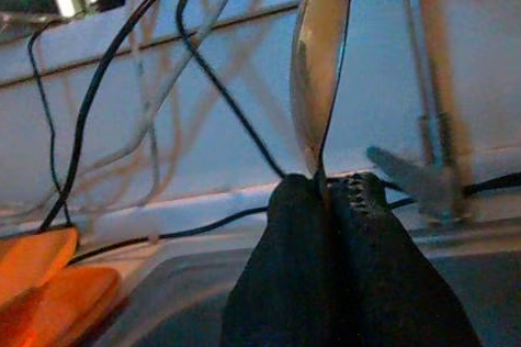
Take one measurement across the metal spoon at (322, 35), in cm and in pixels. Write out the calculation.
Real size ~ 1.2 cm
Edge pixels: (295, 31), (344, 39)
Size in pixels = sqrt((344 - 295)**2 + (39 - 31)**2) = 50 px
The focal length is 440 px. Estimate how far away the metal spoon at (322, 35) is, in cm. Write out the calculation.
Depth = focal length * real size / size in pixels = 440 * 1.2 / 50 = 10.6 cm
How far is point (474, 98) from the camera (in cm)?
37.4
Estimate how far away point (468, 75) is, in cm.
36.7
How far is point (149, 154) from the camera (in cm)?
46.8
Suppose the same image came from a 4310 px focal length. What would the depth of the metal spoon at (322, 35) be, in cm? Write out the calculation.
Depth = focal length * real size / size in pixels = 4310 * 1.2 / 50 = 103.4 cm
